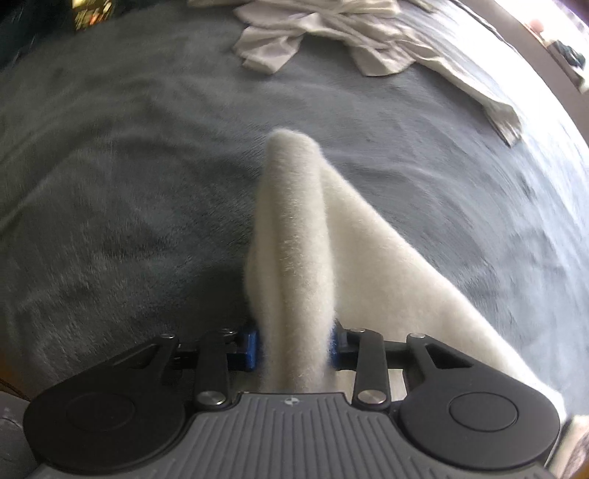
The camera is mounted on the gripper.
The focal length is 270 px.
depth reading for pixel x=77, y=135	17.9 cm.
pixel x=205, y=45 depth (from camera)	24.0 cm.
nearer of pixel x=182, y=34 and pixel x=241, y=239	Pixel x=241, y=239.
